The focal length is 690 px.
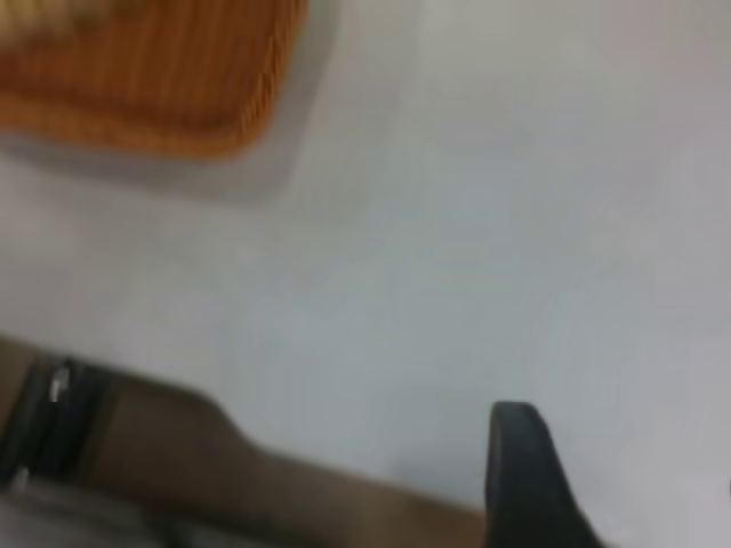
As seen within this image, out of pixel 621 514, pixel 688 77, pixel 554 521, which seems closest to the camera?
pixel 554 521

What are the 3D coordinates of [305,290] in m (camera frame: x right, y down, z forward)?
(-0.038, 0.008, 0.489)

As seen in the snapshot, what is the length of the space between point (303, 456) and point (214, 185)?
202mm

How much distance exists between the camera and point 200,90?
1.635ft

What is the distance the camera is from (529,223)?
0.49m

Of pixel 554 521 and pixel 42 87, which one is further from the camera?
pixel 42 87

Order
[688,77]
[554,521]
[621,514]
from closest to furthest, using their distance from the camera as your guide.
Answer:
[554,521], [621,514], [688,77]

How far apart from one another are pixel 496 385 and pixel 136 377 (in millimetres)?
250

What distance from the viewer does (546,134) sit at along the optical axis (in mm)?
503

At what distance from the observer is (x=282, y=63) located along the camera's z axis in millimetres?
422

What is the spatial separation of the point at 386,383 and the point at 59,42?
33.7cm

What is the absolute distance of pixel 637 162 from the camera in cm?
49.8

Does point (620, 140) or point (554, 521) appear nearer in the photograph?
point (554, 521)

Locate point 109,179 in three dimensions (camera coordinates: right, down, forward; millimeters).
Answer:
(-180, -72, 504)

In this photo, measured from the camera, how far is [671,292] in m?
0.48

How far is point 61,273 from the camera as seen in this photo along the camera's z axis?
0.49 meters

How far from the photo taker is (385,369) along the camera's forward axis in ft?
1.57

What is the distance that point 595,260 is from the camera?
0.49 metres

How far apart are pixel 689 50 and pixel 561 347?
0.24 meters

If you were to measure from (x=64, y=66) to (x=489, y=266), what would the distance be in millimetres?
336

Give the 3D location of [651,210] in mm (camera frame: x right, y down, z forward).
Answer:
(206, -49, 493)

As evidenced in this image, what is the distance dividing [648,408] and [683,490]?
5.6 cm
